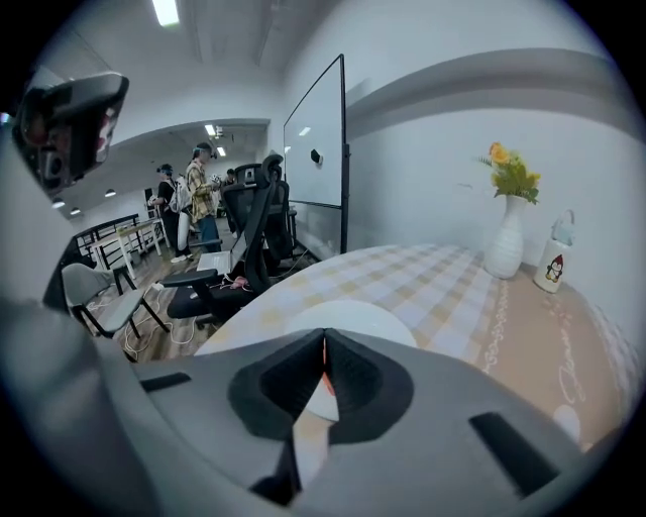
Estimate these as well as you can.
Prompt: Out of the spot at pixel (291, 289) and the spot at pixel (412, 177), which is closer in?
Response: The spot at pixel (291, 289)

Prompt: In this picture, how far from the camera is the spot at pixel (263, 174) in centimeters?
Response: 67.6 centimeters

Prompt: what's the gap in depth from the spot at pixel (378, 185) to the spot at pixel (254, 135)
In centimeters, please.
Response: 243.5 centimeters

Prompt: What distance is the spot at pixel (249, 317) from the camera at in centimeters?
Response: 20.4 centimeters

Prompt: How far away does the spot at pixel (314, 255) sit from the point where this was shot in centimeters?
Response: 207.1 centimeters

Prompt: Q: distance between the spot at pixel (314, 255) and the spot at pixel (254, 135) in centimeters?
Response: 392.9 centimeters

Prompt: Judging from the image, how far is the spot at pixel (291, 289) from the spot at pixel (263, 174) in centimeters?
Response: 65.8 centimeters

